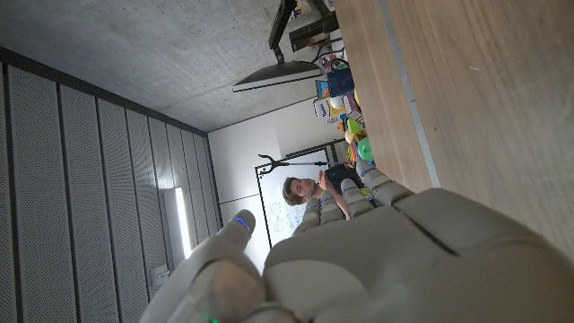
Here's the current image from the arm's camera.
table pixel: <484, 100>
camera proximity pixel <371, 100> vs pixel <338, 69>: Pixel <371, 100>
straight-line distance pixel <93, 61> to pixel <291, 74>: 130.0 centimeters
